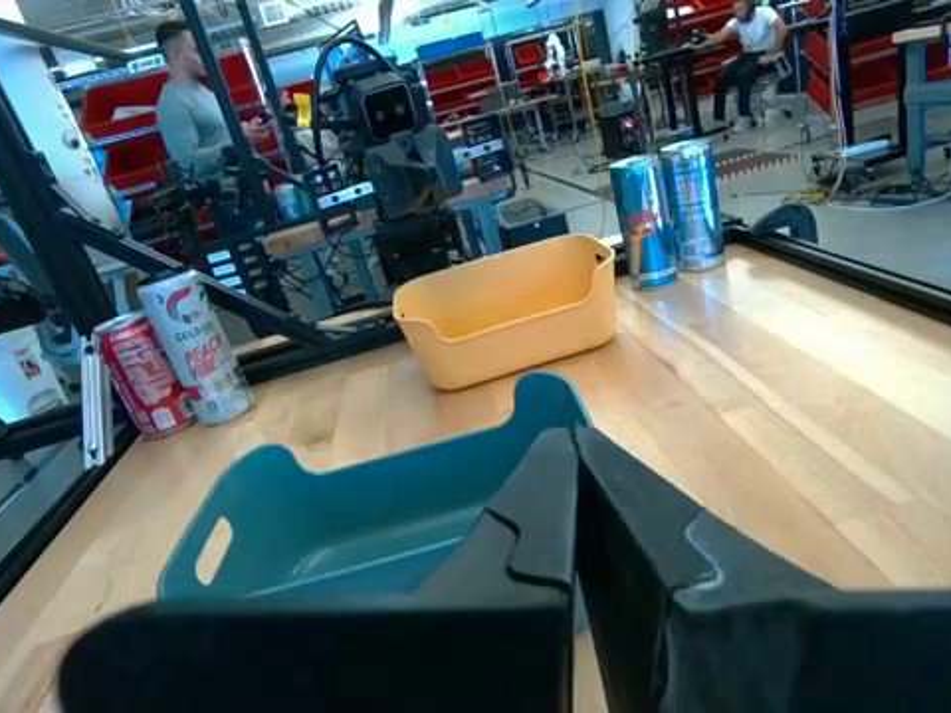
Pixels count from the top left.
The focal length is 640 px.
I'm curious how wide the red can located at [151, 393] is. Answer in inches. 2.4 inches
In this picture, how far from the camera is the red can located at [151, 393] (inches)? Roughly 25.5 inches from the viewpoint.
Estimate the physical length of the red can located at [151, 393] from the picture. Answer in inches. It comes to about 5.0 inches.
